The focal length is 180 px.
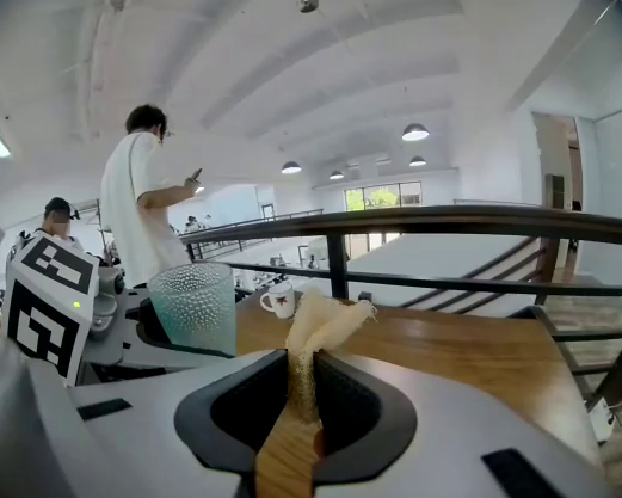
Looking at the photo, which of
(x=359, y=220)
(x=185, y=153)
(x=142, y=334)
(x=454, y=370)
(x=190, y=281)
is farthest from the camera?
(x=185, y=153)

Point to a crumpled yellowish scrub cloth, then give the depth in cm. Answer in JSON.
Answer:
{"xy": [315, 324], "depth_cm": 10.4}

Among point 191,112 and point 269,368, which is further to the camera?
point 191,112

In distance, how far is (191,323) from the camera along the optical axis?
0.387 feet

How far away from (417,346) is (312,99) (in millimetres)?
4247

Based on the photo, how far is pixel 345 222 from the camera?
57.9cm

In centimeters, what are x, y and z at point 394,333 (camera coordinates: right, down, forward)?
(20.5, 20.3, 39.2)

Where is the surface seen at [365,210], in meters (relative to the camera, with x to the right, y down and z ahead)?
(0.172, -0.120, 0.551)

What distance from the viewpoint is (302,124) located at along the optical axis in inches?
151.34

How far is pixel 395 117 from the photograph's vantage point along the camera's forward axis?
3.502 metres

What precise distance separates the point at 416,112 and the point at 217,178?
479.6cm

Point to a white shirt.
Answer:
(140, 211)

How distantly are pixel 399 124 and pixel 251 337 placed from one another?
5170 mm

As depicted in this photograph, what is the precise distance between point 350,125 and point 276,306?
4.820m

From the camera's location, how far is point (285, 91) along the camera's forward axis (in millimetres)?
2803

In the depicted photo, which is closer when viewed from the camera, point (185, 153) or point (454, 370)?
point (454, 370)

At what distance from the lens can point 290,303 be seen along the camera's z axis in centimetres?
51.3

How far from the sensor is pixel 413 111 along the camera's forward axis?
3217mm

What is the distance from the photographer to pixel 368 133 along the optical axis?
13.659 ft
